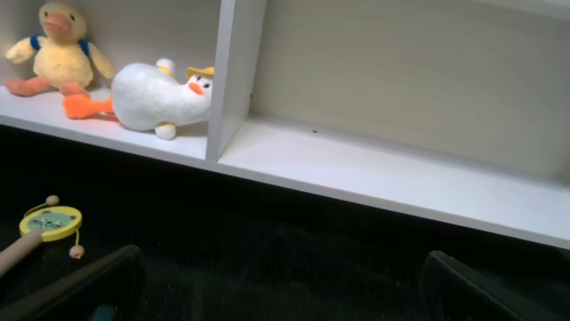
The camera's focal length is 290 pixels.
- Which way should the end effector shift to line up with the rattle, left or right?
- From what I can see, left.
- Along the approach direction, how far is the rattle past the fingertips in millimetres? No need to be exact.
- Looks like 145 mm.
- How far apart are the jaw tips and the plush duck near (155, 103) in millimetres? No need to be exact.
- The fingertips are 278 mm from the plush duck near (155, 103).
